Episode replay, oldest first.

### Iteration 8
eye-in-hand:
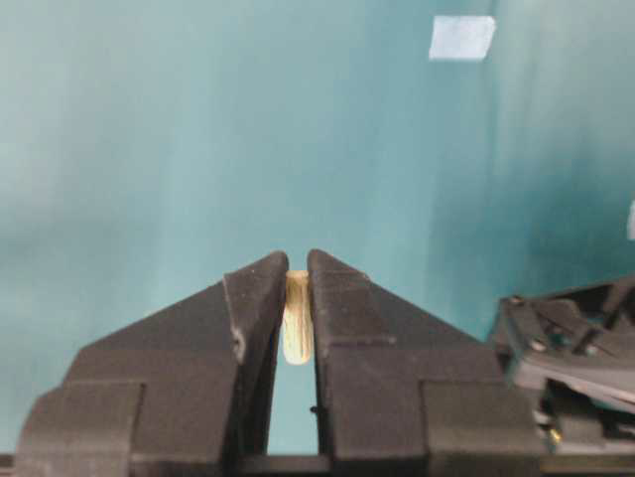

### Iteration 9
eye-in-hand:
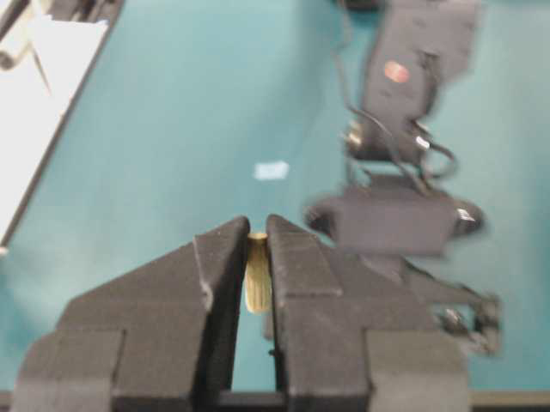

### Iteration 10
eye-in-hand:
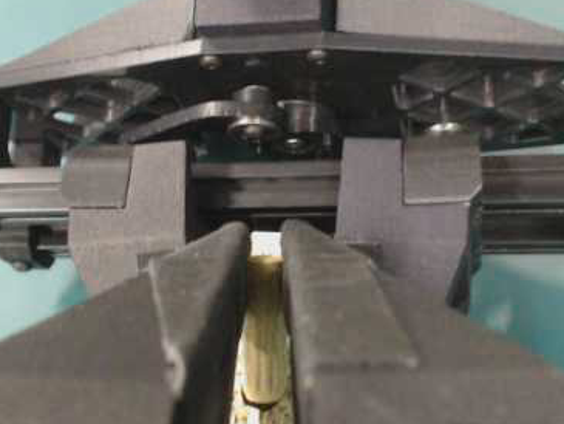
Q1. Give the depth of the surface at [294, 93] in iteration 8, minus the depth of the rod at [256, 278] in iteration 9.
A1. 14.5 cm.

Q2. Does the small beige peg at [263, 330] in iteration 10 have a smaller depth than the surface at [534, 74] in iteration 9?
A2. Yes.

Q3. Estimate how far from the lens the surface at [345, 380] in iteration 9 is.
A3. 7.7 cm.

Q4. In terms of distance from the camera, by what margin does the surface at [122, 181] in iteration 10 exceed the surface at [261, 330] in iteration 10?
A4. 5.7 cm.

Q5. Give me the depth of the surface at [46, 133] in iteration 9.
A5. 57.2 cm.

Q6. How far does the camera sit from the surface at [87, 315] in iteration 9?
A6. 8.4 cm.

